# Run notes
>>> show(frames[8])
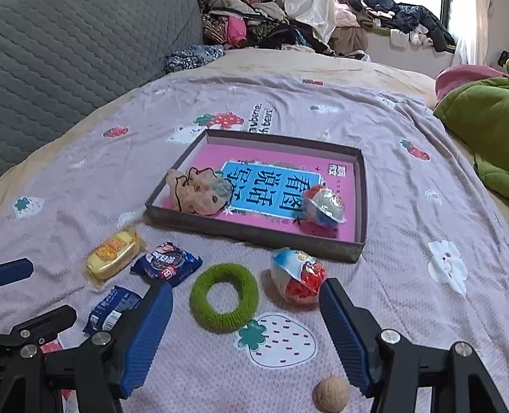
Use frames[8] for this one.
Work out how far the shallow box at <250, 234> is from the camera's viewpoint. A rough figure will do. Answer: 34 centimetres
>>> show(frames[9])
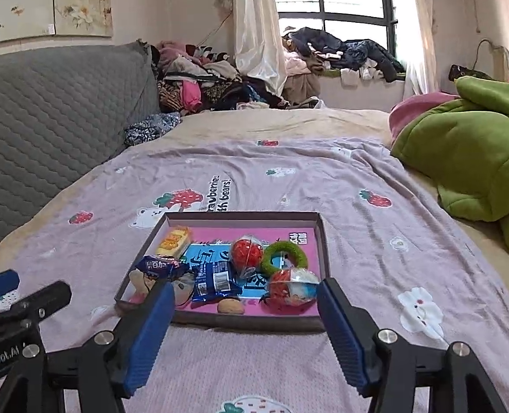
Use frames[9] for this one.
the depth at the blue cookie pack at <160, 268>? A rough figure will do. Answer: 35 centimetres
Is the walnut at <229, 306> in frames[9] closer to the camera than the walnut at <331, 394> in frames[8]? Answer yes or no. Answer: No
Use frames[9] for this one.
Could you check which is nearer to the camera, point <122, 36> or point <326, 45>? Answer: Point <122, 36>
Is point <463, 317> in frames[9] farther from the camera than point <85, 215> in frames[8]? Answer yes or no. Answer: No
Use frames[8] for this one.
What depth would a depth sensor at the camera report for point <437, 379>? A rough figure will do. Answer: 6 centimetres
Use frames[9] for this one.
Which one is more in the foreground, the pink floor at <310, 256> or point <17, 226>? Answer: The pink floor at <310, 256>
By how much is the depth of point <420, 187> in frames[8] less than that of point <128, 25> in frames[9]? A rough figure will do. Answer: 112 centimetres
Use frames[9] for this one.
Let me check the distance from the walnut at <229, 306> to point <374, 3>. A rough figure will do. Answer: 378 centimetres
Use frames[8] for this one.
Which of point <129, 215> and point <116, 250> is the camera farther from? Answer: Point <129, 215>
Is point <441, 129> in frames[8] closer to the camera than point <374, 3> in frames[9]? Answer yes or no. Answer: Yes
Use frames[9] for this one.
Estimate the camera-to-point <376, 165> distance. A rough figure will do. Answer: 67 centimetres
